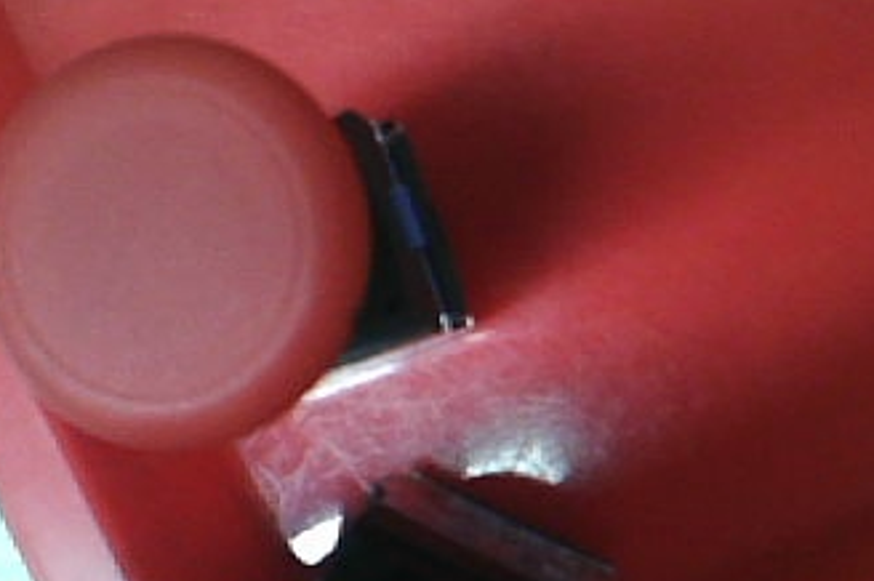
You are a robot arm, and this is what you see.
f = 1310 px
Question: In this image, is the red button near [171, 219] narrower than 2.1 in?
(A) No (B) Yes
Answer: B

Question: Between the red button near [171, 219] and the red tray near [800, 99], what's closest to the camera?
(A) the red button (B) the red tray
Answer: A

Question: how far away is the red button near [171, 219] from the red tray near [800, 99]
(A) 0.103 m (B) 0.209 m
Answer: A

